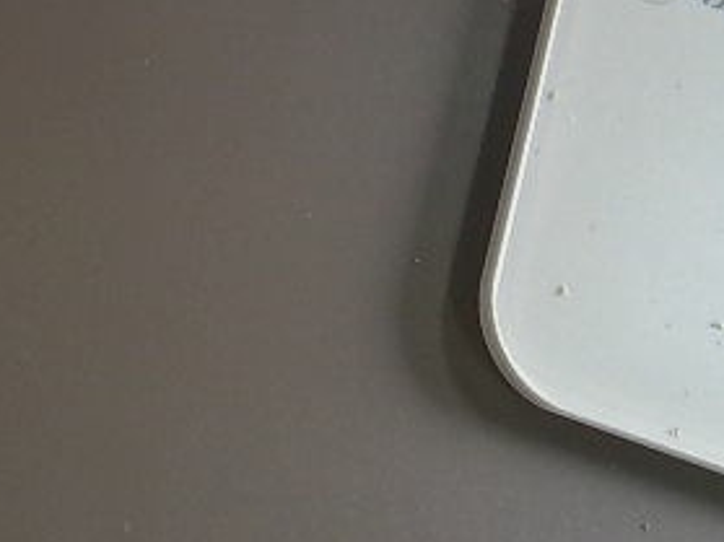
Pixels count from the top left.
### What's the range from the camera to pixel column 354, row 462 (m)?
Pixel column 354, row 462 sits about 0.37 meters away.

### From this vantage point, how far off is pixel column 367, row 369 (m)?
0.38 meters or so.

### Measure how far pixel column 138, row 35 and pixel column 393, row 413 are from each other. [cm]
My estimate is 14 centimeters.

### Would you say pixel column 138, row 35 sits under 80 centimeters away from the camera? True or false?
True

